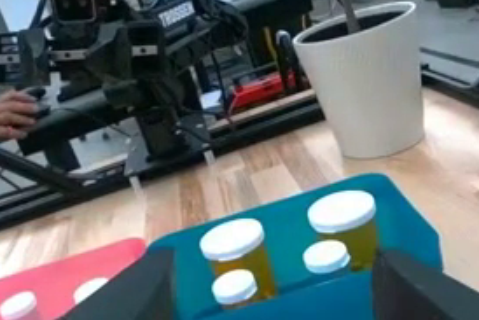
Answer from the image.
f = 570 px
A person stands in front of the camera, facing it. Which of their hands, right or left, is farther from the white pot at pixel (362, 67)? right
After rotating the photo 90 degrees counterclockwise, is the small medicine bottle at pixel (233, 247) higher or lower than the white cap at pixel (341, 212)? lower
In standard image pixel coordinates, would the check x(the small medicine bottle at pixel (233, 247)) > x(the white cap at pixel (341, 212)) pass? no
